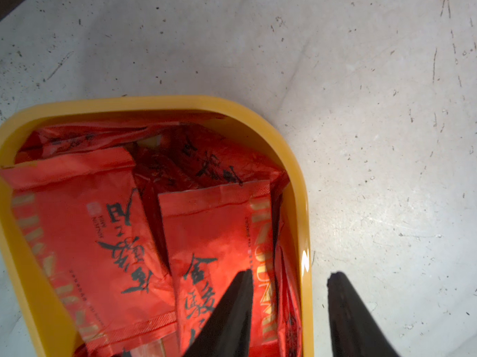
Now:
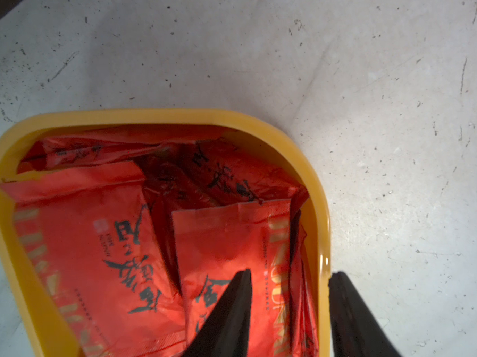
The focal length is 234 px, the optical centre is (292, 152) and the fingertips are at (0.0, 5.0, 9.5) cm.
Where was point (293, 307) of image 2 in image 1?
[278, 286]
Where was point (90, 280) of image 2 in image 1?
[84, 261]
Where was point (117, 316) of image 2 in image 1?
[111, 296]
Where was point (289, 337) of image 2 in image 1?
[276, 315]
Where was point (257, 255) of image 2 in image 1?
[240, 234]
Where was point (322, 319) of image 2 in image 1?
[305, 300]
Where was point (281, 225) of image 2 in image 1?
[262, 206]
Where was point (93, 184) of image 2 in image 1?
[86, 170]
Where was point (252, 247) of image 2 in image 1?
[235, 227]
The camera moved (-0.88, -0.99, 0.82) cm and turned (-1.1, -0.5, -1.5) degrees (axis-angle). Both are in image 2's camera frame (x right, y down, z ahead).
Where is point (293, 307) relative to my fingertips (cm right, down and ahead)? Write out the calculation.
In image 1: (278, 286)
Lens distortion: small
Without the rotation = (278, 286) rotated by (1.1, 0.5, 1.5) degrees = (277, 280)
Shift in y = 280 - 307 = -27 px
Pixels from centre = 280 - 152 = 128 px
Depth = (focal length * move down - pixels from centre * move ahead) / shift = (234 * (-0.99) - 128 * 0.82) / (-27) = (-231.66 - 104.96) / (-27) = -336.62 / (-27) = 12.5 cm
Right of the camera ~ 0.0 cm
Down from the camera ~ 7.8 cm
From the fingertips = (right, down, depth) - fingertips = (0.0, 7.8, 12.5) - (0.0, 5.0, 9.5) = (0.0, 2.8, 3.0) cm
Between the fingers? no
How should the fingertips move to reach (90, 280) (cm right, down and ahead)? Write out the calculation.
In image 1: (84, 261)
Lens distortion: small
Without the rotation = (84, 261) rotated by (1.1, 0.5, 1.5) degrees = (87, 249)
Shift in y = 249 - 280 = -31 px
Pixels from centre = 249 - 152 = 97 px
Depth = (focal length * move down - pixels from centre * move ahead) / shift = (234 * (-0.99) - 97 * 0.82) / (-31) = (-231.66 - 79.54) / (-31) = -311.2 / (-31) = 10.0 cm
Right of the camera ~ -8.7 cm
Down from the camera ~ 5.1 cm
From the fingertips = (right, down, depth) - fingertips = (-8.7, 5.1, 10.0) - (0.0, 5.0, 9.5) = (-8.7, 0.1, 0.5) cm
Between the fingers? no
